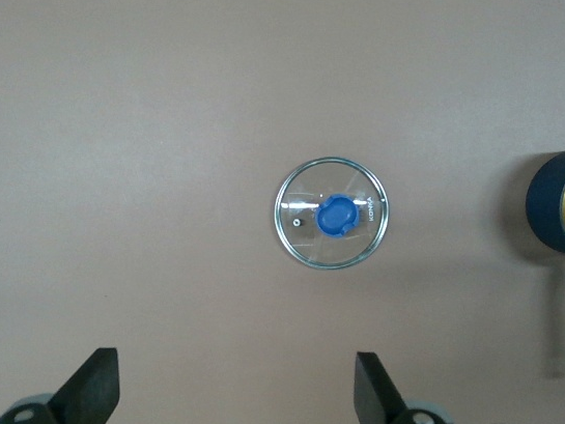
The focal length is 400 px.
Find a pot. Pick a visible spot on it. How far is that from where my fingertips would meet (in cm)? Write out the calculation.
Where the fingertips would meet: pixel (237, 375), depth: about 16.4 cm
Pot: pixel (546, 203), depth: about 55.9 cm
Ahead = object depth - fingertip depth = 55.9 - 16.4 = 39.5 cm
Right of the fingertips: about 40.9 cm
Down from the fingertips: about -9.0 cm
Total distance = sqrt(ahead^2 + right^2 + down^2) = sqrt(39.5^2 + 40.9^2 + (-9.0)^2) = 57.6 cm
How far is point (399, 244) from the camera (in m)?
0.62
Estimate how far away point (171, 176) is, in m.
0.62
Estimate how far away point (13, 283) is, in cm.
63.9
